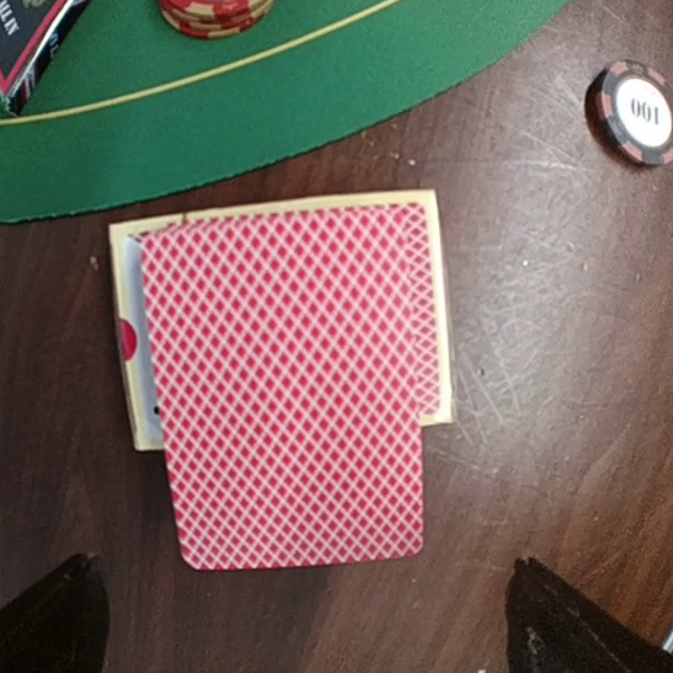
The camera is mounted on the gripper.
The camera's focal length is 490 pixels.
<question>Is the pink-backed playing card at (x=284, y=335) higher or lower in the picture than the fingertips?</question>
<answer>higher</answer>
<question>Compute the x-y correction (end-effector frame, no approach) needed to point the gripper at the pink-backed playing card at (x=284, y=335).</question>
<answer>left 0.5 cm, up 4.1 cm</answer>
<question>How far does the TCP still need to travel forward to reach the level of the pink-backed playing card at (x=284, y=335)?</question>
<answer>3.9 cm</answer>
